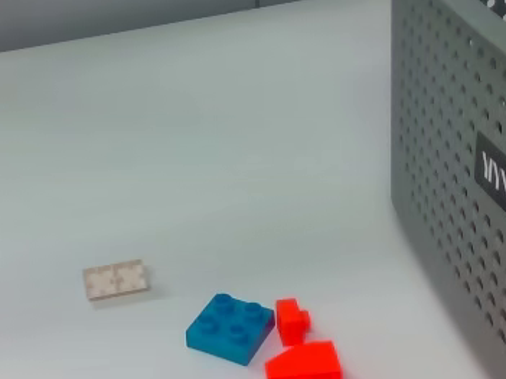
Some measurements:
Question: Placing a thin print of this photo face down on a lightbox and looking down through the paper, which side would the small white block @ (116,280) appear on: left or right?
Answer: right

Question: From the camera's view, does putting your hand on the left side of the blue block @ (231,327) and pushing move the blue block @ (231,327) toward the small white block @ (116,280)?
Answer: no

